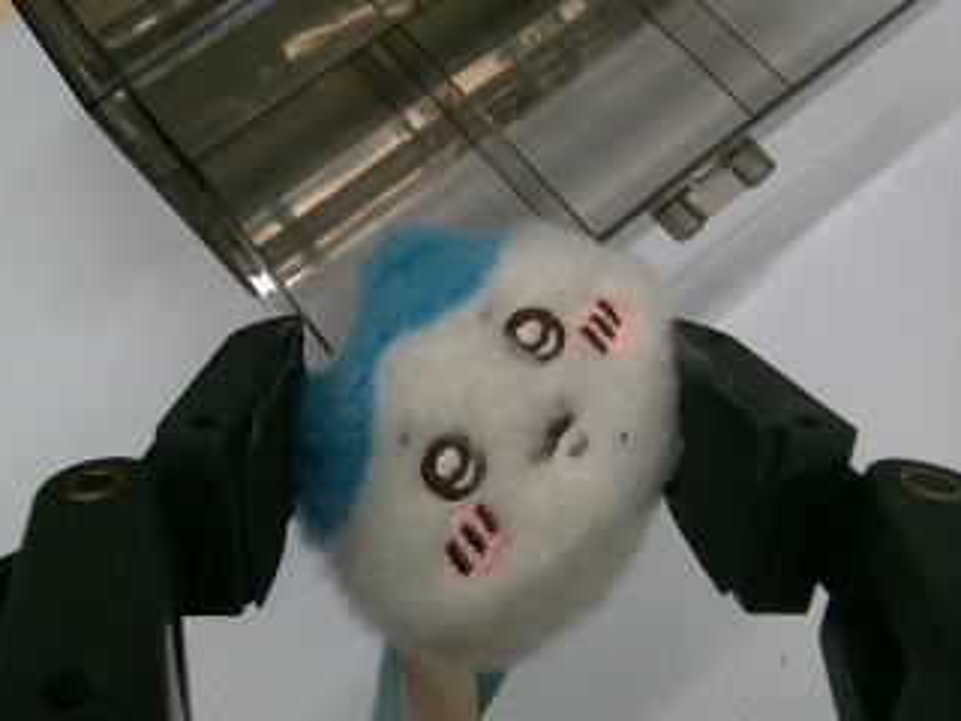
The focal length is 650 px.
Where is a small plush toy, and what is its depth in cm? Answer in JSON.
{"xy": [488, 422], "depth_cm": 7.4}
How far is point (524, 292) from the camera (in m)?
0.079
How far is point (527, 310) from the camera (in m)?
0.078
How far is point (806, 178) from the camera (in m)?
0.223
